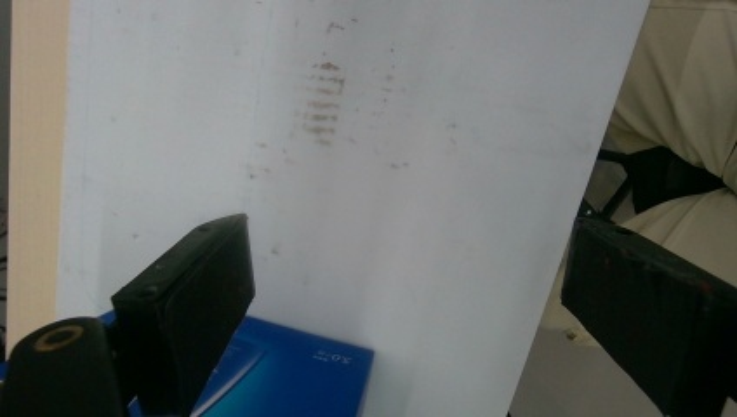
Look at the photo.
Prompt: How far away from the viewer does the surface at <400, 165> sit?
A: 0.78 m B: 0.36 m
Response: B

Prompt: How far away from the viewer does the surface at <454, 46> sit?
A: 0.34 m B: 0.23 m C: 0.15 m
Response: A

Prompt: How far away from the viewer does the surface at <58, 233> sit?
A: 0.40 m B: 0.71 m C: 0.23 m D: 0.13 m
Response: A

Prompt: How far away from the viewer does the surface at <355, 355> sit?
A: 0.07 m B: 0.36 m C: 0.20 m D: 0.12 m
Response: B

